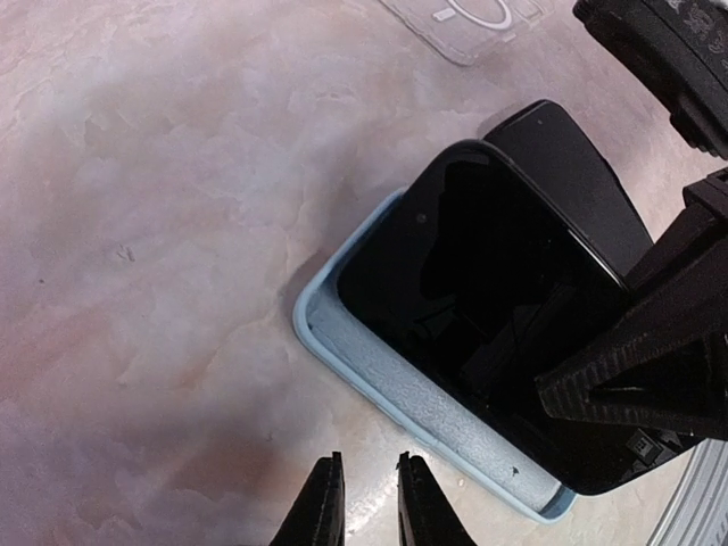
point <308, 132> z-depth (cm): 15.8
real distance point <588, 218> to point <185, 112> (cm): 19.5
estimated depth of point <588, 218> (cm): 18.3
point <185, 112> depth estimate (cm): 14.3
straight-line distance point <453, 428> to point <250, 334> (cm): 8.3
point <453, 428> camera depth (cm): 14.5
point <495, 381> depth (cm): 12.7
measured depth of point <250, 334> (cm): 13.2
